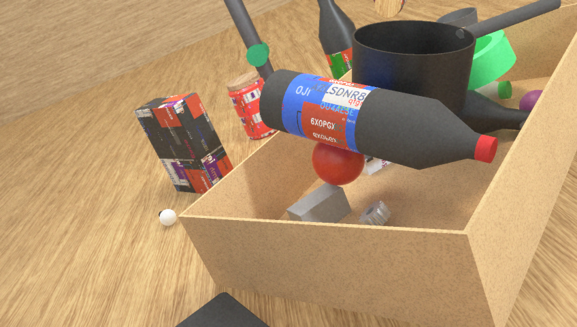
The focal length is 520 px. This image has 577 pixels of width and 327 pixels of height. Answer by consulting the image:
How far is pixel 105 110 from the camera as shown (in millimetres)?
2473

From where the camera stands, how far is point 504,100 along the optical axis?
90.4cm

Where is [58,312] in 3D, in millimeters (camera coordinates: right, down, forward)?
(-378, 244, 859)

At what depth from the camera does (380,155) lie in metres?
0.650

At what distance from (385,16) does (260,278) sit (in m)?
0.832

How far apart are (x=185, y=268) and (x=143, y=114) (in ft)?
1.210

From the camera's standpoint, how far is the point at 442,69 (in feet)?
2.219

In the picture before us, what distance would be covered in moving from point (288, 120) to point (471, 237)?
0.334 metres

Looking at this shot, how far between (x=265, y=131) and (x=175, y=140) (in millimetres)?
259

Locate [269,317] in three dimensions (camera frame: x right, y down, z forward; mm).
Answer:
(-23, 186, 634)

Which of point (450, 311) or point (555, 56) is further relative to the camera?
point (555, 56)

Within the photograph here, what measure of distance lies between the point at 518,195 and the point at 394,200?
0.241 m

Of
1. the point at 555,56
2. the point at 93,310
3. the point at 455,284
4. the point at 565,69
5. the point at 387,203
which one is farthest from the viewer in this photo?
the point at 555,56

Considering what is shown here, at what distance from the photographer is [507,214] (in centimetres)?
50.3

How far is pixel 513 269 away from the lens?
509 millimetres

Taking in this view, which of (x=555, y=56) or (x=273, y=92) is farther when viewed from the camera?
(x=555, y=56)

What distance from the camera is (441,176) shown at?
2.504ft

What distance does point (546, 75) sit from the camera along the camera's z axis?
922mm

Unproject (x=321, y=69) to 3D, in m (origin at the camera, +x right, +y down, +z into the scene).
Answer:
(0.100, -0.286, 1.592)

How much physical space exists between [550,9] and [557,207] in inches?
13.65

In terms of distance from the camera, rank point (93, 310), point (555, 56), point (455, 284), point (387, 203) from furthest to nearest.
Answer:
point (555, 56) > point (93, 310) > point (387, 203) > point (455, 284)

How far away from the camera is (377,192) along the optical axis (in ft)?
2.606
